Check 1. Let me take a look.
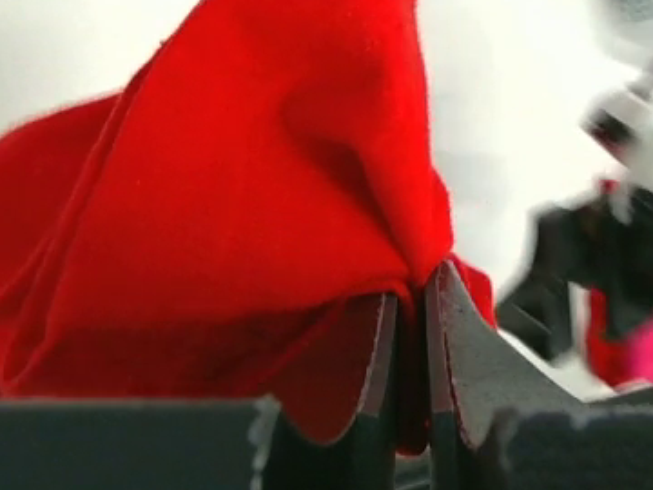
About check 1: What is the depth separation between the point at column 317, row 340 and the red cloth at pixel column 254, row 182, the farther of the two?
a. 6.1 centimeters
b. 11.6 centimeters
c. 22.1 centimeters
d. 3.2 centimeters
d
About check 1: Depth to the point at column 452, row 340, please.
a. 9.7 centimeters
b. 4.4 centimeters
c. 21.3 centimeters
a
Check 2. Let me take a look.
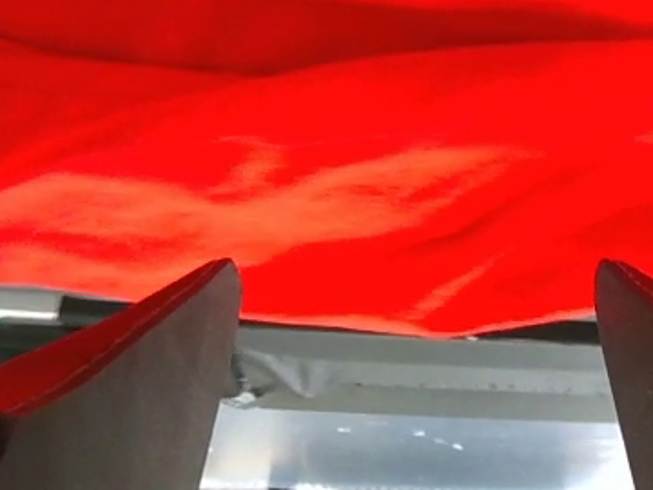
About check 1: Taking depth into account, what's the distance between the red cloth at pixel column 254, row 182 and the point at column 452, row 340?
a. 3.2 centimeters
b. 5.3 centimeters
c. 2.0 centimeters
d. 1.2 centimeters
b
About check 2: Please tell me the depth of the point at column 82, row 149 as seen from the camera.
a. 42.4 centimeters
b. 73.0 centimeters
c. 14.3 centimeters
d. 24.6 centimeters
c
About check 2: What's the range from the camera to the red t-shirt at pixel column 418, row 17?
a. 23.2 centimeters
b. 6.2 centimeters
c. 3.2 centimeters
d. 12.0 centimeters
d
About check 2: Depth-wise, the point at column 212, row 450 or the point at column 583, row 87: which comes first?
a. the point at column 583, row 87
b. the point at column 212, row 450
a
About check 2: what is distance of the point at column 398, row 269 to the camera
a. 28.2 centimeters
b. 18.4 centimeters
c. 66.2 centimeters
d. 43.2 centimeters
b
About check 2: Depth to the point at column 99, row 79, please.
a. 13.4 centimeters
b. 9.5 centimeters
a
